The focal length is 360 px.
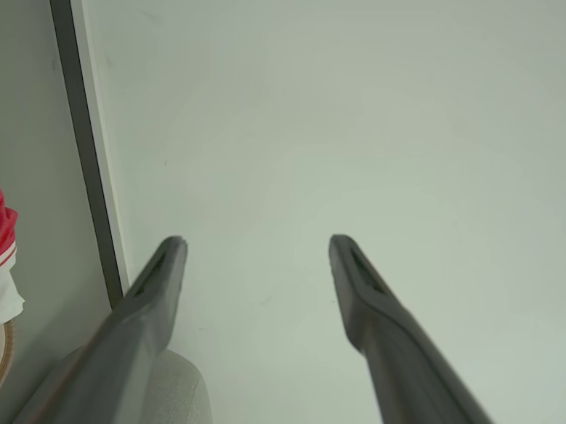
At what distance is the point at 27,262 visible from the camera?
2.008 ft

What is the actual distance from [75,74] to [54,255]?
37.4cm

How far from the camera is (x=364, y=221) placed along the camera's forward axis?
793mm

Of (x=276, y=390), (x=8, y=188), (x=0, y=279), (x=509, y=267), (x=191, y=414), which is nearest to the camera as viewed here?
(x=0, y=279)

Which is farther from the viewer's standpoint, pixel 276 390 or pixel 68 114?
pixel 276 390

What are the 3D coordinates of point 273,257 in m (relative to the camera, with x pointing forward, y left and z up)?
(0.848, 0.023, -0.109)

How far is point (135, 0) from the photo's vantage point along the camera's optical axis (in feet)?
2.03

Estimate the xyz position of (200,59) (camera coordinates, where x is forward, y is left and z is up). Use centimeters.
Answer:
(65.8, 15.6, 28.9)

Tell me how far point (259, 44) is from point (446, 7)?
0.32 metres

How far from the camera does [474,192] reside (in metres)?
0.75

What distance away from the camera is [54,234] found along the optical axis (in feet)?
2.26

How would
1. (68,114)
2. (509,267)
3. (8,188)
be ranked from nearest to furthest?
(8,188), (68,114), (509,267)

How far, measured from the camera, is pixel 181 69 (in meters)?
0.67

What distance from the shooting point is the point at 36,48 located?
596 millimetres

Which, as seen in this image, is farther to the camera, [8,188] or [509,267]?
[509,267]

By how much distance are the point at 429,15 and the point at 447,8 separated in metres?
0.03

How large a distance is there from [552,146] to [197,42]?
69.0cm

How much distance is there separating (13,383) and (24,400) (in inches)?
2.11

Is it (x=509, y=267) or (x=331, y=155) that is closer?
(x=331, y=155)

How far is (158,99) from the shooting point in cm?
69.5

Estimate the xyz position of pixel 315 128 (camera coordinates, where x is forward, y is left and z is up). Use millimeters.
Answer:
(707, -64, 165)

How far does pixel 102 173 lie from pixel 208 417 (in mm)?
573

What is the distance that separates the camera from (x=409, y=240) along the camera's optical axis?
80.6 centimetres
